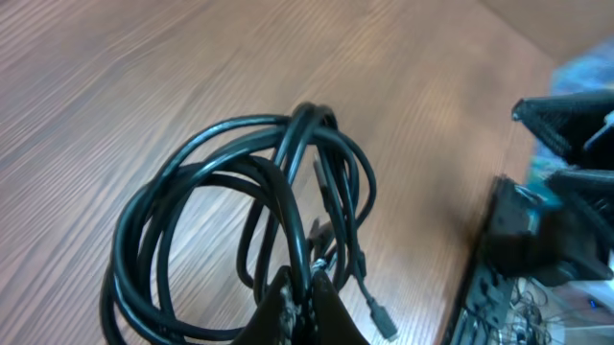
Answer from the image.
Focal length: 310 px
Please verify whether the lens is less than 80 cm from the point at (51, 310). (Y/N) Y.
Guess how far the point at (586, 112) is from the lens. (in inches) 10 in.
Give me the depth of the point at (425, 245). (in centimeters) 47 cm.
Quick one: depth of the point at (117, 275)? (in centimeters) 11 cm.
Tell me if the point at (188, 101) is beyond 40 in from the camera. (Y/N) N.
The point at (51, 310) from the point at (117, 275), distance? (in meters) 0.31 m.
